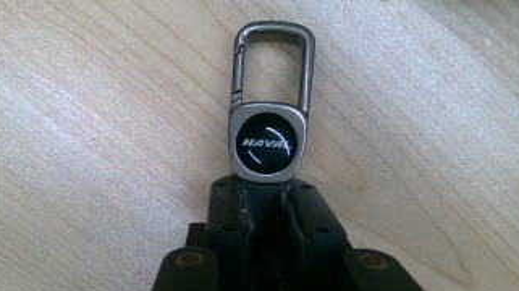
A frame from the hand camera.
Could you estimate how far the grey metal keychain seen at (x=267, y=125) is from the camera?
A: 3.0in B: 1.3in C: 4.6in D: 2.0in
A
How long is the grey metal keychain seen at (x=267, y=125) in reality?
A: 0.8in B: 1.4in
B
